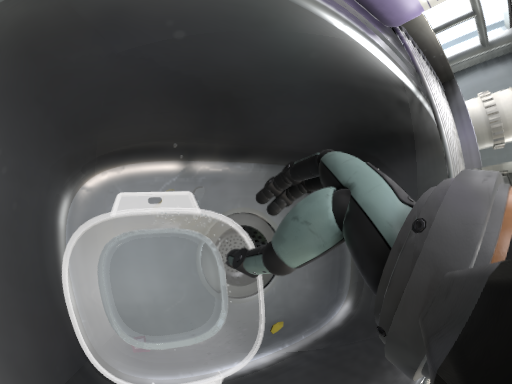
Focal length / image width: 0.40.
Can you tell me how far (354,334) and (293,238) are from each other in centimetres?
31.5

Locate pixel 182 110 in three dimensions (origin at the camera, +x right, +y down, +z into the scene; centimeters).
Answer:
(-5.6, -6.2, 14.0)

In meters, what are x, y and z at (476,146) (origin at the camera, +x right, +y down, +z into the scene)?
(0.422, -0.087, 0.222)

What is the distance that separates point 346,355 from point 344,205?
29.6 cm

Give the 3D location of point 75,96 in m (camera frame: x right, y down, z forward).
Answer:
(-0.108, -0.057, 0.080)

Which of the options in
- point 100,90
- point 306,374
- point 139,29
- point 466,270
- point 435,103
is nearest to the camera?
point 466,270

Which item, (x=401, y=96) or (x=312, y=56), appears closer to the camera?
(x=312, y=56)

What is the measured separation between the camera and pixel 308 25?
0.246 ft

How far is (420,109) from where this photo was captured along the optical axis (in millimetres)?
147

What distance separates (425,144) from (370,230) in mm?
245

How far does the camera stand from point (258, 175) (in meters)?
0.267

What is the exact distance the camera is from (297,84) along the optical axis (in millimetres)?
126

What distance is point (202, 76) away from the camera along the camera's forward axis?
0.353 ft

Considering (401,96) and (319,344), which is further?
(319,344)

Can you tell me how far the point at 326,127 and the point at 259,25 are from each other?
0.142 m

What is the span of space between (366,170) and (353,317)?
13.36 inches

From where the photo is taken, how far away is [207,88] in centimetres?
12.0

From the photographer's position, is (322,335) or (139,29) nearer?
(139,29)

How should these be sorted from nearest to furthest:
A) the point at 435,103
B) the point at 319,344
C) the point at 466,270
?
the point at 466,270 → the point at 435,103 → the point at 319,344

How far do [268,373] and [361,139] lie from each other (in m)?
0.334

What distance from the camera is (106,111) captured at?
110 millimetres

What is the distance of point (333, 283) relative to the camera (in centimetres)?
31.5

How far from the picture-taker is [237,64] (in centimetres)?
10.2
